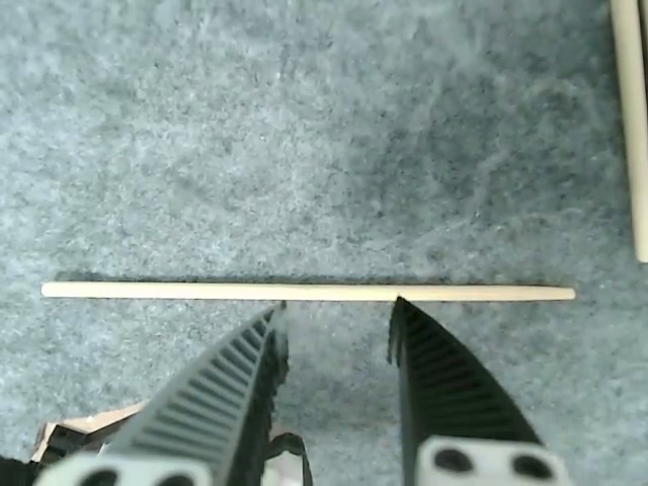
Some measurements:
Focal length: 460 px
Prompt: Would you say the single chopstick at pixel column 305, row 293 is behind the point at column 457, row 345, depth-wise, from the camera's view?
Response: yep

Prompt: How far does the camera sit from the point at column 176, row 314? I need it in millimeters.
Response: 180

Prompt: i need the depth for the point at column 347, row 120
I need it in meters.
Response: 0.141

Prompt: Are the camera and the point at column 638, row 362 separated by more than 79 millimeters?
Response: yep

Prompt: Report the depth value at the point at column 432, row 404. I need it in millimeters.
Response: 88

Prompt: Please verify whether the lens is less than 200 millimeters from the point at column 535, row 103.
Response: yep

